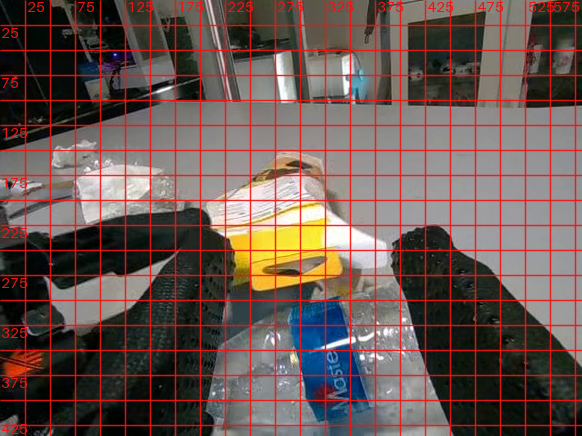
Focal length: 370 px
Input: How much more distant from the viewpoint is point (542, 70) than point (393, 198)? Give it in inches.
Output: 27.4 inches
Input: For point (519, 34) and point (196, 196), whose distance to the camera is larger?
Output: point (519, 34)
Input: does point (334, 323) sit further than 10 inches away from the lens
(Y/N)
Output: N
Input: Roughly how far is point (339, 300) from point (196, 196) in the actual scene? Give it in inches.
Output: 11.0 inches
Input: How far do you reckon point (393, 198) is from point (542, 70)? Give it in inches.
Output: 39.8 inches
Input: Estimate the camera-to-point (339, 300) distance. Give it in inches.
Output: 6.5 inches
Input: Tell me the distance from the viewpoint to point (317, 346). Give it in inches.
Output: 5.8 inches
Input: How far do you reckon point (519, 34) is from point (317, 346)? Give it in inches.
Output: 46.0 inches
